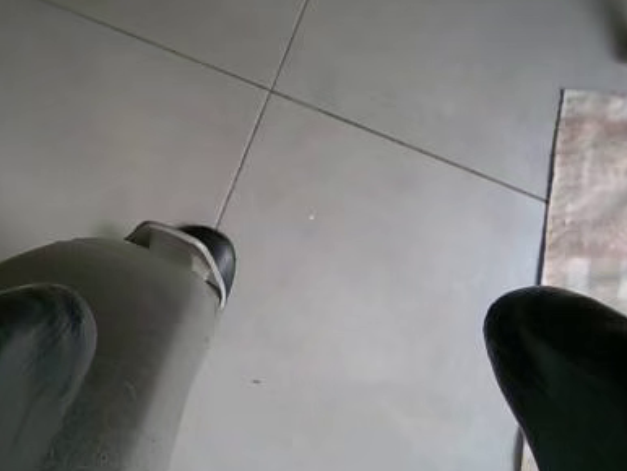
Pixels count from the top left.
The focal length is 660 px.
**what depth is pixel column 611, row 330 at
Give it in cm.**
8.3 cm

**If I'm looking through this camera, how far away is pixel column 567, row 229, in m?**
0.657 m

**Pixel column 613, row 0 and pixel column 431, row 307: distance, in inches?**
13.0 in

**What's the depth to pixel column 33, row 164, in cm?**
59.5 cm

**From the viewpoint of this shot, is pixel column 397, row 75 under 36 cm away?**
No

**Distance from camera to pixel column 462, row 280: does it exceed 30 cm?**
Yes

